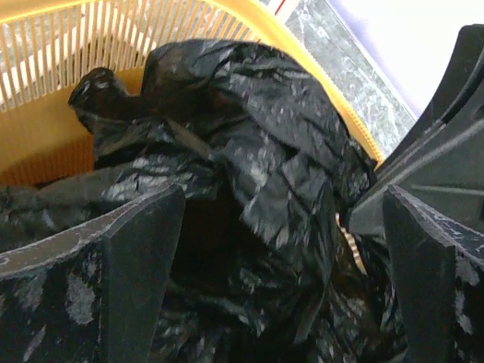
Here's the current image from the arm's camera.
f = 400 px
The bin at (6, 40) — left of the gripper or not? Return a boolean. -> true
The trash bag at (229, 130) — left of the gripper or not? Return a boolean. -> true
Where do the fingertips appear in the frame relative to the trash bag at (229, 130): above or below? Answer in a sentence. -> In the frame, the fingertips are below the trash bag at (229, 130).
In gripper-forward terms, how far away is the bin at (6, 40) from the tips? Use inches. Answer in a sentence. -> The approach depth from the fingertips to the bin at (6, 40) is about 4.0in.
